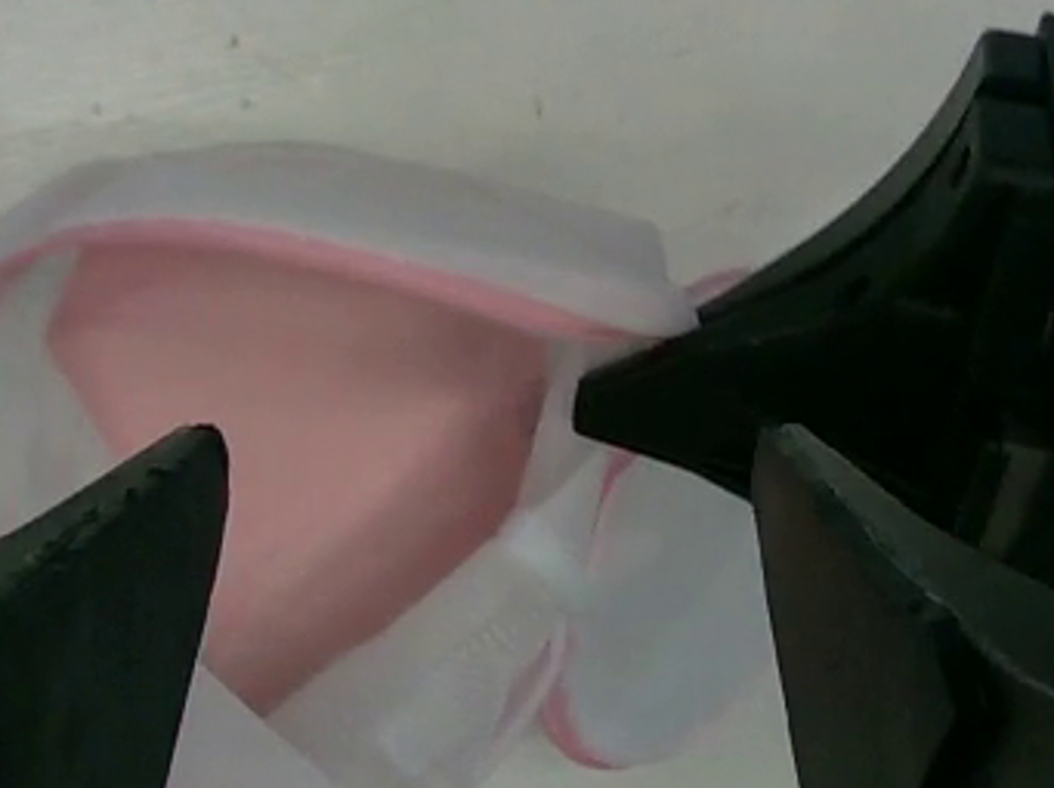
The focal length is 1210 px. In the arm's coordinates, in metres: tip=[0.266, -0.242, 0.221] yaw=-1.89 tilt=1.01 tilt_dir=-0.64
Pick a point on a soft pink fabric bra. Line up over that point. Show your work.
Soft pink fabric bra: pixel (425, 656)
Where the gripper would land: (228, 401)
Gap right in the picture ≈ 0.035 m
Gap up in the picture ≈ -0.055 m
Picture right, in the arm's axes = (cos(yaw), sin(yaw)) = (cos(-1.89), sin(-1.89)) = (-0.314, -0.949)
Picture up, in the arm's axes = (-sin(yaw), cos(yaw)) = (0.949, -0.314)
Move = gap right × picture right + gap up × picture up = 0.035 × (-0.314, -0.949) + (-0.055) × (0.949, -0.314) = (-0.063, -0.016) m
Goal = tip + move = (0.266, -0.242) + (-0.063, -0.016) = (0.203, -0.258) m
Length of the move = √((-0.063)² + (-0.016)²) = 0.065 m
Lined up to begin with (within 0.02 m)? 0.065 ≥ 0.02, so no
